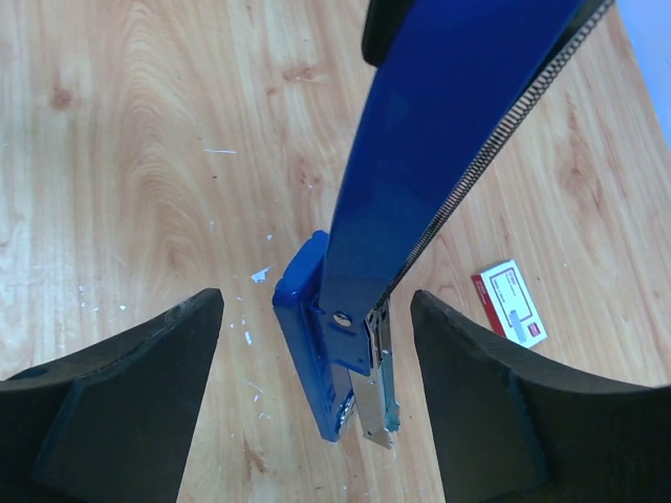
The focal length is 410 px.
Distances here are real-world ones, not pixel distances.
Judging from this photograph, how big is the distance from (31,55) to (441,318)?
0.31m

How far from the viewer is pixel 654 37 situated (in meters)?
0.46

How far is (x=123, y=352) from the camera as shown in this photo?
0.09 metres

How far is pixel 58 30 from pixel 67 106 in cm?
5.7

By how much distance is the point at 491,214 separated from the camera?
35.5 centimetres

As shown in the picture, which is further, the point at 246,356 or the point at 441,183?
the point at 246,356

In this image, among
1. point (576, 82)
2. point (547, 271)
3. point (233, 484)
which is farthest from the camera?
point (576, 82)

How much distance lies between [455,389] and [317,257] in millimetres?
58

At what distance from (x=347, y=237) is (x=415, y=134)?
0.03 metres

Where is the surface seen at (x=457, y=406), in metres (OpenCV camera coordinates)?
(0.029, 0.037, 0.095)

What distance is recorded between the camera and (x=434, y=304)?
128 millimetres

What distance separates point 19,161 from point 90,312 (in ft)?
0.34

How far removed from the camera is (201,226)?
274 millimetres

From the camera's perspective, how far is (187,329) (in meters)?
0.11

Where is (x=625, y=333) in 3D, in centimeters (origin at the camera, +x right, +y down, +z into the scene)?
(27.0, 7.8, 37.2)

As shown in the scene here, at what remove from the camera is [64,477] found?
0.07 meters

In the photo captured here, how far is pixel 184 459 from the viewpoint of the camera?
0.372 feet

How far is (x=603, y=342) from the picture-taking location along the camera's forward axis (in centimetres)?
36.2

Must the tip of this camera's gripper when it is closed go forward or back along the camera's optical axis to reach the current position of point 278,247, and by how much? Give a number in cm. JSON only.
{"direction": "forward", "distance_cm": 13.9}

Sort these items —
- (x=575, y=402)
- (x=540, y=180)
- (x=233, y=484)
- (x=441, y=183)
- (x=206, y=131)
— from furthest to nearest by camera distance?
(x=540, y=180) → (x=206, y=131) → (x=233, y=484) → (x=441, y=183) → (x=575, y=402)

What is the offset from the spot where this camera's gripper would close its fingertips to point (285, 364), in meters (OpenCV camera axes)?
(-0.025, 0.057, 0.121)

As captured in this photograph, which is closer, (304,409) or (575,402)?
(575,402)

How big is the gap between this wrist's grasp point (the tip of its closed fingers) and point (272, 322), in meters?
0.13

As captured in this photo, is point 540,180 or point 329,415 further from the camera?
point 540,180

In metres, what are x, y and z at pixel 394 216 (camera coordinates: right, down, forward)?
(0.012, -0.006, 0.082)

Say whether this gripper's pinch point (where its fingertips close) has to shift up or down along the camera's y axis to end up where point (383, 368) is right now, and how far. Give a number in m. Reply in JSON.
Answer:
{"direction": "down", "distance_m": 0.025}

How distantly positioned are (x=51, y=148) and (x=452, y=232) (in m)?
0.29
